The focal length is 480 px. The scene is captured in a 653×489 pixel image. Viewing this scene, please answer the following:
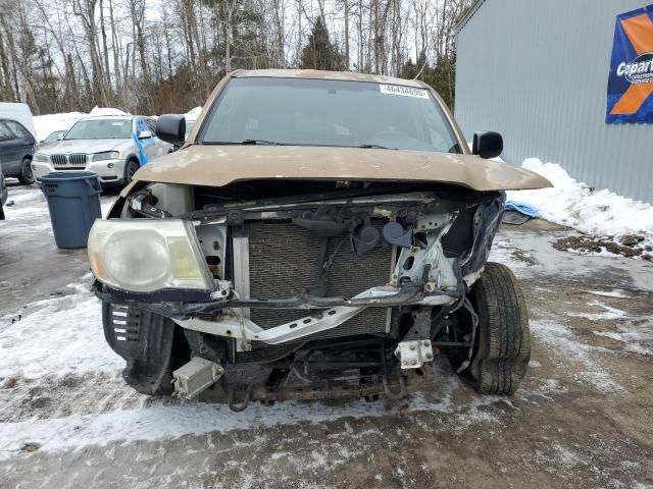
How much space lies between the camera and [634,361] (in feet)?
11.0

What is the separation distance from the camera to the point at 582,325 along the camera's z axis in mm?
3928

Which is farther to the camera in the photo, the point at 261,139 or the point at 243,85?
the point at 243,85

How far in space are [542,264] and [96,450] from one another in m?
4.95

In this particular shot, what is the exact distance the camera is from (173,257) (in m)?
2.01

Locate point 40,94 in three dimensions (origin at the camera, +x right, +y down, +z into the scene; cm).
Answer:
(-2239, -1178, 3766)

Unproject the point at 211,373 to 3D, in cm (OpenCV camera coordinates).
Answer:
(-55, 62, 230)

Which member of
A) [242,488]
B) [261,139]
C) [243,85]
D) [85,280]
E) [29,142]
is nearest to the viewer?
[242,488]

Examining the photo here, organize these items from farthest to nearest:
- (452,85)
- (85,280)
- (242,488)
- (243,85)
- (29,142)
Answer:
(452,85), (29,142), (85,280), (243,85), (242,488)

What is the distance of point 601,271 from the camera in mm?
5324

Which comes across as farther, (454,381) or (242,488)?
(454,381)

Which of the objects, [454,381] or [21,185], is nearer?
[454,381]

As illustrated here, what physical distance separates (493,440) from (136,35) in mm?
40472

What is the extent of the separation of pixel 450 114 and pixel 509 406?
2.02 m

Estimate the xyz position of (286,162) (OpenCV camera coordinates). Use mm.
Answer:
(-174, -354, 2076)

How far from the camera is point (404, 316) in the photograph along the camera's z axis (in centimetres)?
249

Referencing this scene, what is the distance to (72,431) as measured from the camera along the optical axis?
255 cm

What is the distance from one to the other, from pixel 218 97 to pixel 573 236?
547 centimetres

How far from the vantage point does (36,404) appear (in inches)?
110

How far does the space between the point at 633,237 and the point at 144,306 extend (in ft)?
20.7

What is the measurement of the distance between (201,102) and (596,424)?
3407 centimetres

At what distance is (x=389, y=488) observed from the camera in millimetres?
2160

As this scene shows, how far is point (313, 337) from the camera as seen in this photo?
7.65ft
